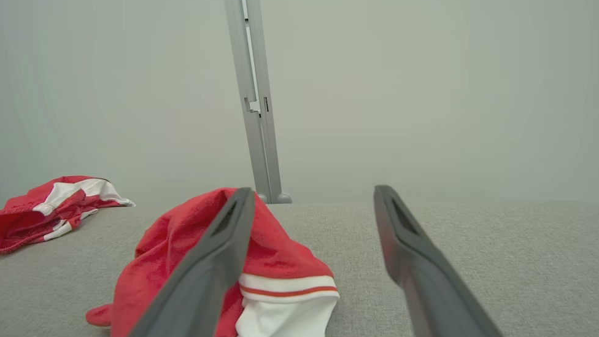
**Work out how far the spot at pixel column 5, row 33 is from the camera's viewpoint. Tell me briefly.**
It's roughly 0.773 m from the lens.

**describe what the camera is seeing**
Two crumpled pieces of red and white cloth lie on a grey textured surface in front of a plain pale wall with a metal upright, with two gripper fingers in the foreground.

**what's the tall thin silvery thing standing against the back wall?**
It looks like a metal post or frame strip with a slot running along it.

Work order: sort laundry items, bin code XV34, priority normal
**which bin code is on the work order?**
The bin code is XV34.

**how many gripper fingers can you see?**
Two fingers

